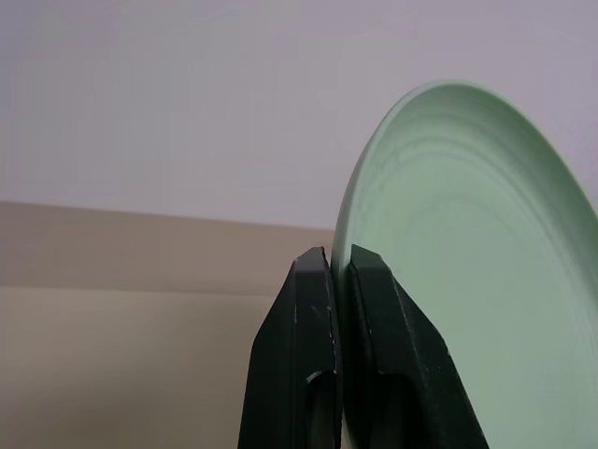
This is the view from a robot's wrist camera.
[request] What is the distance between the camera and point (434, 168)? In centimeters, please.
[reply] Approximately 15.4 cm.
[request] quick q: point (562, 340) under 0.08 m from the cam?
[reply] No.
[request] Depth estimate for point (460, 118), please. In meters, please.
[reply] Approximately 0.164 m.
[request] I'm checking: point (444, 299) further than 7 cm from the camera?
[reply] Yes.
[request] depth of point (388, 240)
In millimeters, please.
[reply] Approximately 130 mm.
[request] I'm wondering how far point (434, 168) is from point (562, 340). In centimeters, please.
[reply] Approximately 11.5 cm.
